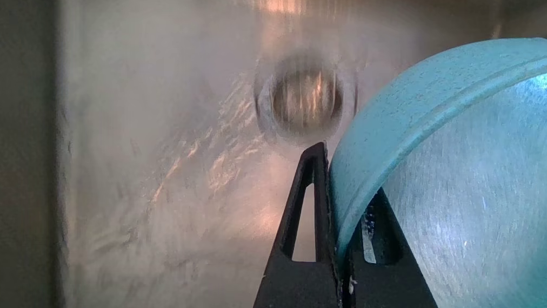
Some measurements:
Question: Can you tell how far point (496,19) is from the camera? Tell me briefly.
Answer: Close to 39.6 cm.

Question: Depth of point (79,235) from the viewer? Answer in a sentence.
Answer: The depth is 36.3 cm.

Question: Guess how far point (102,290) is from the lens. Tell me briefly.
Answer: 36.5 cm, roughly.

Question: depth of point (74,207)
Tell me briefly.
Answer: 36.2 cm.

Question: Quick one: depth of point (88,185)? Tell me briefly.
Answer: Somewhere near 36.4 cm.

Question: How much distance separates the camera from point (146,149)? Tell me briefly.
Answer: 37.4 cm from the camera.

Question: Please give distance of point (88,185) from point (146,149). Tell me briefly.
Answer: Just about 6.7 cm.

